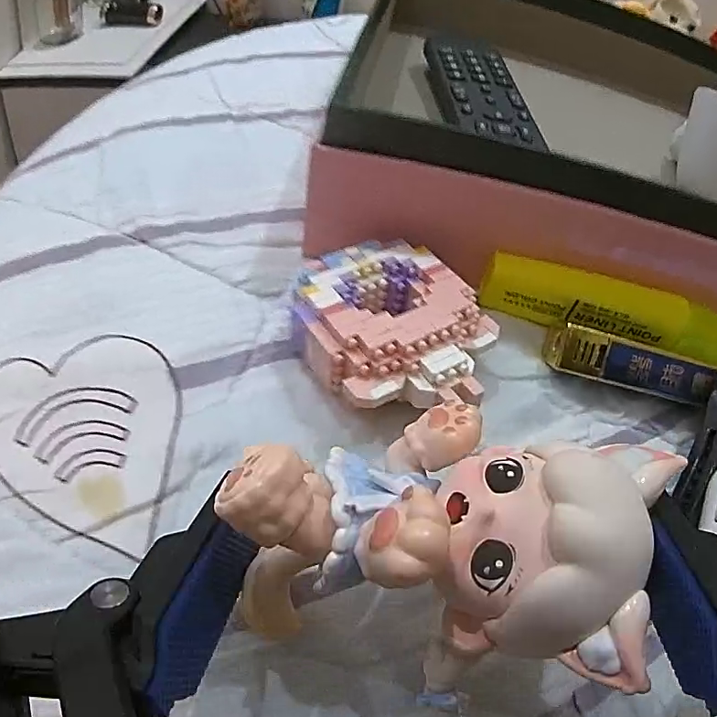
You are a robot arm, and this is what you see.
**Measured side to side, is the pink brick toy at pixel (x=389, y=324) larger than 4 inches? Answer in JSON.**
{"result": false}

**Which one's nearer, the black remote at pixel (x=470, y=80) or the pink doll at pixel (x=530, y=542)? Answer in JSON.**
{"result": "pink doll"}

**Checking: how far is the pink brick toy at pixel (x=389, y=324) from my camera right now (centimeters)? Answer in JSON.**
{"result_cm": 15}

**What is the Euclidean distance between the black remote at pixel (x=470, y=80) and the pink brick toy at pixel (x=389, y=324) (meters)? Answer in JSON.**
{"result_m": 0.17}

